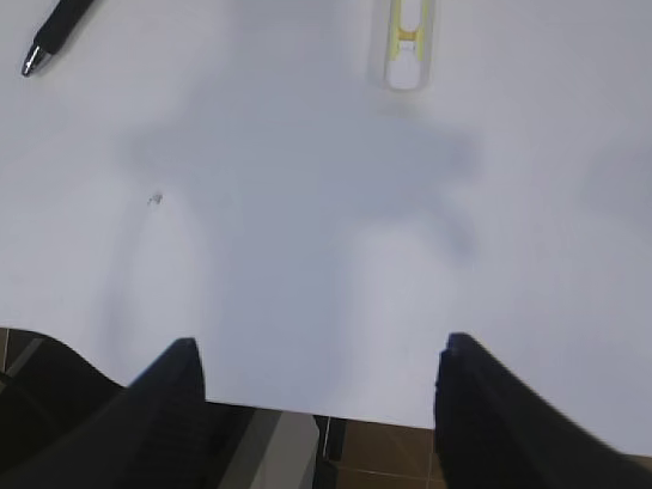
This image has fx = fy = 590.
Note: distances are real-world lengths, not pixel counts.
[request] Can you estimate how far the spot at pixel x=492, y=252 is from the spot at pixel x=631, y=97?
[reply] 92 millimeters
[request] Can you estimate how far the spot at pixel x=512, y=487 is from the spot at pixel x=473, y=243?
[reply] 202 millimeters
[request] Can you estimate how far the spot at pixel x=183, y=453 is from the spot at pixel x=559, y=383?
[reply] 221 millimeters
[request] Give me the depth of the spot at pixel x=559, y=383.
[reply] 278 millimeters
[request] From this vantage point, how far off is the spot at pixel x=620, y=207?
[reply] 269 millimeters
[request] Judge whether the spot at pixel x=631, y=97 lies more than 660 millimeters away from the camera.
[reply] no
[request] between the spot at pixel x=473, y=243 and the spot at pixel x=183, y=453 which is further from camera
[reply] the spot at pixel x=473, y=243
[request] Tell me how far into the scene the spot at pixel x=512, y=487 sits, measured from the camera.
[reply] 81 millimeters
